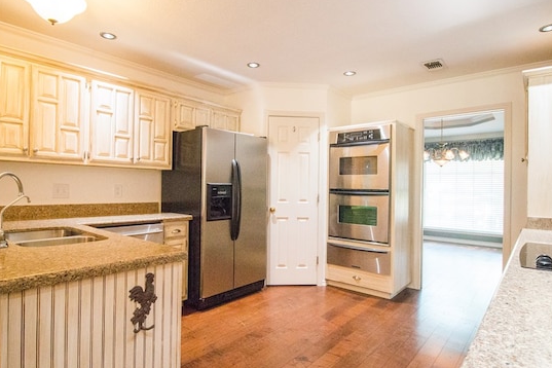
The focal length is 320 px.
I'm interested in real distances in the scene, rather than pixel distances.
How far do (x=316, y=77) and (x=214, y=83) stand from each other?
4.06 ft

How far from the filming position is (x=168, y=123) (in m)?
3.34

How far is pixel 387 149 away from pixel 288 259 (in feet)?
5.55

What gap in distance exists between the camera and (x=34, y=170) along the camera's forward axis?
108 inches

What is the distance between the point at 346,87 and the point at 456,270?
3.18m

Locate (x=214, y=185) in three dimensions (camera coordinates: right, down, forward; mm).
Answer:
(-615, 16, 3218)

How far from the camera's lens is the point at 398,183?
3.55m

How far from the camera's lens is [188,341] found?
8.07 feet

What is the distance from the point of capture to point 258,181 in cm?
365

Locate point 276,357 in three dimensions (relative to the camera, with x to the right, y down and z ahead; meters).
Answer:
(0.00, 1.22, 2.27)

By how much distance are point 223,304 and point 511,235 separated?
2.98m

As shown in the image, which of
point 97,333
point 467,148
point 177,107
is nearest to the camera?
point 97,333

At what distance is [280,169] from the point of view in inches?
154

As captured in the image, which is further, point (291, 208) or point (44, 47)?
point (291, 208)

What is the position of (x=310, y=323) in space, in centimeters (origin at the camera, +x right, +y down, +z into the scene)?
(31, 122, 284)

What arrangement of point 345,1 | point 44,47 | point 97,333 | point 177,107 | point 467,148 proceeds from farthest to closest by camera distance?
point 467,148, point 177,107, point 44,47, point 345,1, point 97,333

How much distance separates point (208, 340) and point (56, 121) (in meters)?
2.13

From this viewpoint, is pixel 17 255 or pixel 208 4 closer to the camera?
pixel 17 255

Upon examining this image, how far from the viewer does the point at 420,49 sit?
9.68 ft

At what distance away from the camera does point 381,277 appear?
3.50 m

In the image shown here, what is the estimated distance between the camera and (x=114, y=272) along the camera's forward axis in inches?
47.8

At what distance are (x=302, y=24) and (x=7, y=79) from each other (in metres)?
2.24

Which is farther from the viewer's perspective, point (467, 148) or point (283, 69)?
point (467, 148)
